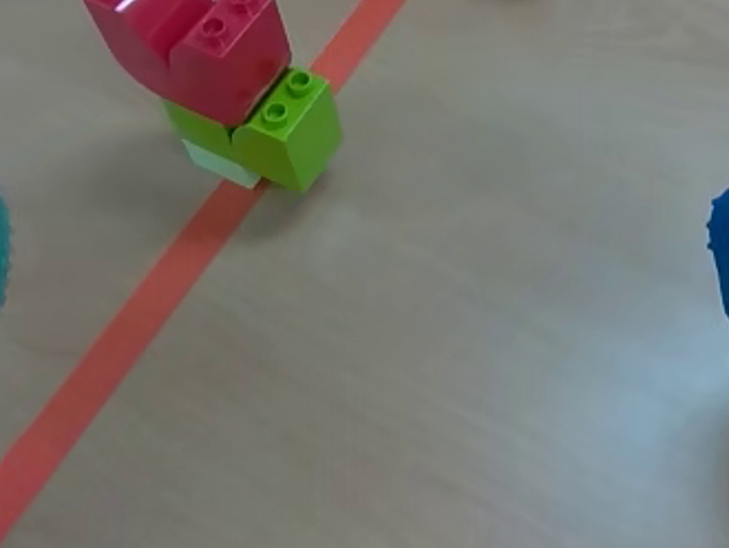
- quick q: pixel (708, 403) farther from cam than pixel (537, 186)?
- no
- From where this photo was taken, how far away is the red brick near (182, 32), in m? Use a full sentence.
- In this image, the depth of the red brick near (182, 32) is roughly 0.308m.
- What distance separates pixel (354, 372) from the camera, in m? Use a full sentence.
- Pixel (354, 372) appears at a camera distance of 0.341m.
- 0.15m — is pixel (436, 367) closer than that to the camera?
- no
